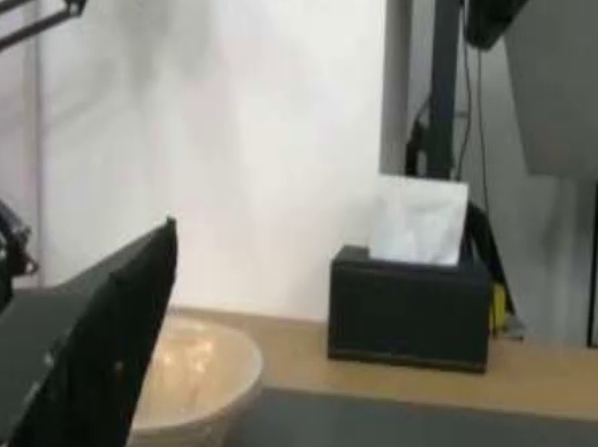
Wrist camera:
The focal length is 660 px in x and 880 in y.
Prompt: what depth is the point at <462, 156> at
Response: 296.4 cm

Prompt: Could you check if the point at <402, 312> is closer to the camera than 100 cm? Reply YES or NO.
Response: YES

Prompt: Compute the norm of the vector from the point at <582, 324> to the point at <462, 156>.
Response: 81.6 cm

